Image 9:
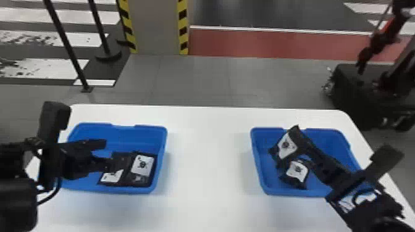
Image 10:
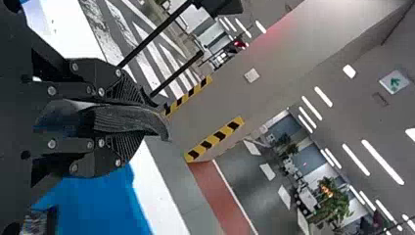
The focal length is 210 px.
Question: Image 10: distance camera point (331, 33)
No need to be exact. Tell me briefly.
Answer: Approximately 2.1 m.

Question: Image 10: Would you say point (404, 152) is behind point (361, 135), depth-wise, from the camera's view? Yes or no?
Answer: No.

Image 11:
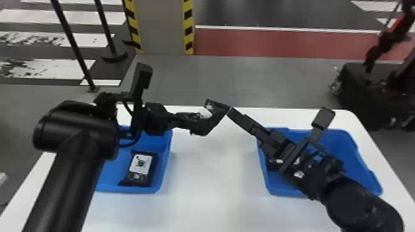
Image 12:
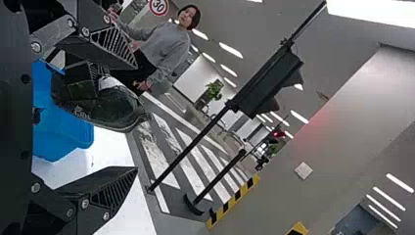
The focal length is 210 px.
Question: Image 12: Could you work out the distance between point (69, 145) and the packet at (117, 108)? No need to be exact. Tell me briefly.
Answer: The distance is about 0.2 m.

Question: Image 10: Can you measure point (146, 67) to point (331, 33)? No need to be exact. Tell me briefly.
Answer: They're about 2.6 m apart.

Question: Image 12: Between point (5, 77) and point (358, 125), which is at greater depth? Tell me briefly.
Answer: My answer is point (358, 125).

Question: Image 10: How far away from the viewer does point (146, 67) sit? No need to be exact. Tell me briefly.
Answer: Depth: 3.4 m.

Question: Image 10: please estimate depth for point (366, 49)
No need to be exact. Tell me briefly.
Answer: Close to 2.5 m.

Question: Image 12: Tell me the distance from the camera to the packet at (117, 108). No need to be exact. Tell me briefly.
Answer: Roughly 0.2 m.

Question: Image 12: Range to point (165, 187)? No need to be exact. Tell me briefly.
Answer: I'd say 2.4 m.

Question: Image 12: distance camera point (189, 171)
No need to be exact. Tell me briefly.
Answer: Roughly 3.3 m.

